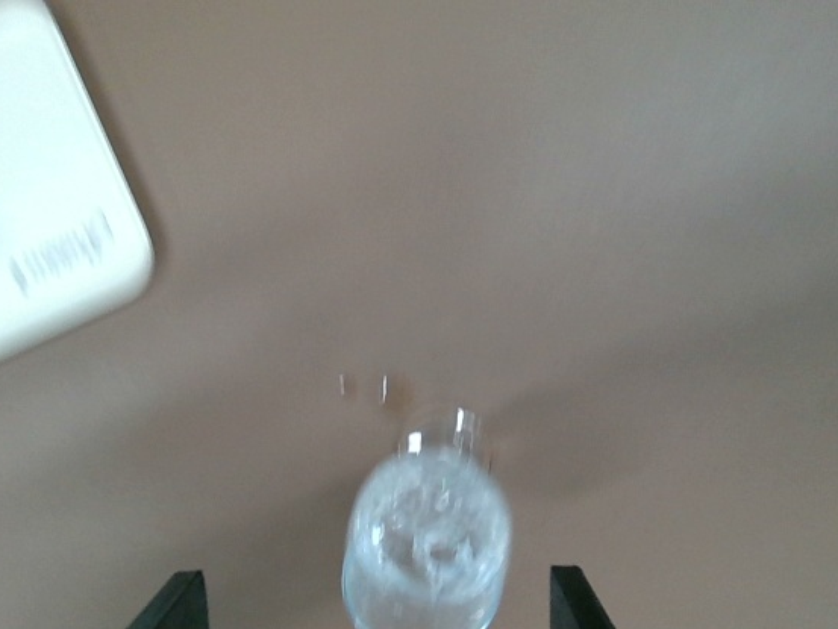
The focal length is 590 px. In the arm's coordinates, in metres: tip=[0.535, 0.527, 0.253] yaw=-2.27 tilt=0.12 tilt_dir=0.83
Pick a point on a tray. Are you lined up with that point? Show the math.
Tray: pixel (6, 182)
Going straight down, the gripper lands at: (416, 482)
Gap right in the image ≈ -0.315 m
Gap up in the image ≈ 0.168 m
Image right, in the arm's axes = (cos(yaw), sin(yaw)) = (cos(-2.27), sin(-2.27)) = (-0.644, -0.765)
Image up, in the arm's axes = (-sin(yaw), cos(yaw)) = (0.765, -0.644)
Move = gap right · image right + gap up · image up = -0.315 · (-0.644, -0.765) + 0.168 · (0.765, -0.644) = (0.331, 0.133) m
Goal = tip + move = (0.535, 0.527) + (0.331, 0.133) = (0.866, 0.660) m
Distance to move = √(0.331² + 0.133²) = 0.357 m
Lined up (within 0.02 m)? 0.357 ≥ 0.02, so no
